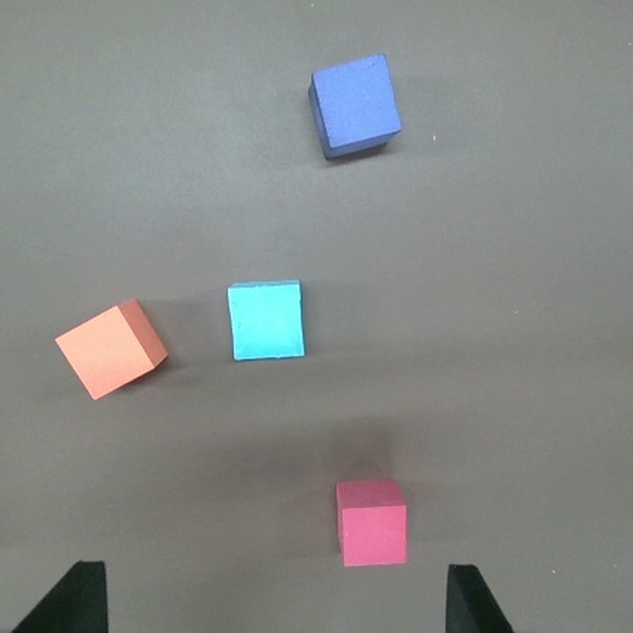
What is the depth value of the light-blue block at (x=262, y=307)?
[A] 81.1 centimeters [B] 47.6 centimeters
B
What is the depth value of the resting block at (x=352, y=93)?
[A] 25.6 centimeters [B] 44.4 centimeters
B
Camera frame question: should the TCP go up or down to point at the resting block at (x=352, y=93)?
[A] down [B] up
B
does the gripper need to shift right to line up with the light-blue block at (x=262, y=307)
[A] No [B] Yes
A
